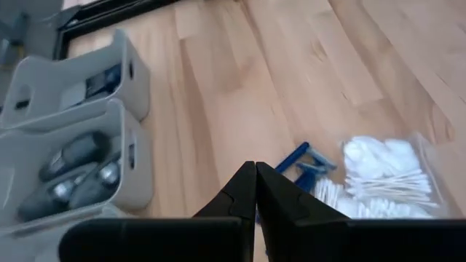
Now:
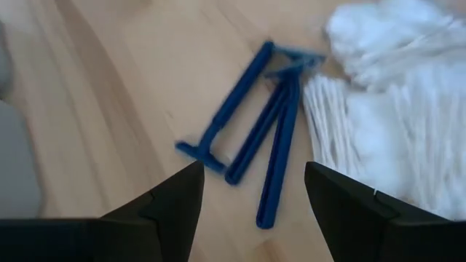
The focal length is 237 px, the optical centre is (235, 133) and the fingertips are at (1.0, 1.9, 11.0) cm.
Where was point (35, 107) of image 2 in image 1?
[158, 134]
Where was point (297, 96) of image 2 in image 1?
[312, 185]
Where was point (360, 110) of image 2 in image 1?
[343, 209]
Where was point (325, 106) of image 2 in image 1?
[324, 199]
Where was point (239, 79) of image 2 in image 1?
[282, 161]
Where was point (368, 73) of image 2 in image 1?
[357, 189]
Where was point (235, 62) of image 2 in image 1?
[280, 146]
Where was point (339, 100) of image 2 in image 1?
[334, 199]
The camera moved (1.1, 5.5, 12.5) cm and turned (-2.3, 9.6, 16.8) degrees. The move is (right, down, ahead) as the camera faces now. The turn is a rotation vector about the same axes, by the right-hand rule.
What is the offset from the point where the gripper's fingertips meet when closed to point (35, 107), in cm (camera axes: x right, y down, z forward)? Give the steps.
In image 1: (158, 134)
Lens distortion: small
Corrected for the turn = (158, 134) rotated by (2.3, -9.6, -16.8) degrees = (114, 154)
Parallax in x = 114 − 35 = 79 px
Pixels from centre = 114 − 235 = -121 px
Depth = (focal length × move right − pixels from centre × move ahead) ÷ parallax = (237 × 1.1 − (-121) × 12.5) ÷ 79 = (260.7 − (-1512.5)) ÷ 79 = 1773.2 ÷ 79 = 22.4 cm
Right of the camera ≈ -19.2 cm
Down from the camera ≈ -2.5 cm
Offset = (right, down, depth) − fingertips = (-19.2, -2.5, 22.4) − (1.0, 1.9, 11.0) = (-20.2, -4.4, 11.4) cm
Between the fingers? no
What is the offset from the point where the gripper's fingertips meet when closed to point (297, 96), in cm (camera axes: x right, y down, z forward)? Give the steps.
In image 1: (312, 185)
Lens distortion: small
Corrected for the turn = (312, 185) rotated by (2.3, -9.6, -16.8) degrees = (280, 156)
Parallax in y = 156 − 96 = 60 px
Pixels from centre = 156 − 133 = 23 px
Depth = (focal length × move down − pixels from centre × move ahead) ÷ parallax = (237 × 5.5 − 23 × 12.5) ÷ 60 = (1303.5 − 287.5) ÷ 60 = 1016 ÷ 60 = 16.9 cm
Right of the camera = (x − centre x) × depth ÷ focal length = (297 − 235) × 16.9 ÷ 237 = 4.4 cm
Down from the camera = (y − centre y) × depth ÷ focal length = (96 − 133) × 16.9 ÷ 237 = -2.6 cm
Offset = (right, down, depth) − fingertips = (4.4, -2.6, 16.9) − (1.0, 1.9, 11.0) = (3.4, -4.5, 5.9) cm
Between the fingers? no
